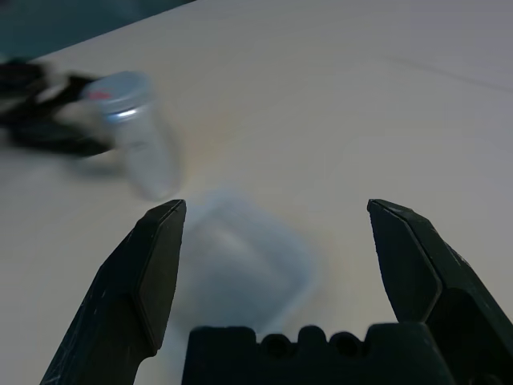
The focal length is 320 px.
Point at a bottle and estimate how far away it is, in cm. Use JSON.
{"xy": [122, 95], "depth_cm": 25.1}
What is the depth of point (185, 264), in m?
0.263
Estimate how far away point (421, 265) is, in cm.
8.7
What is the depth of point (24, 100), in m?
0.287
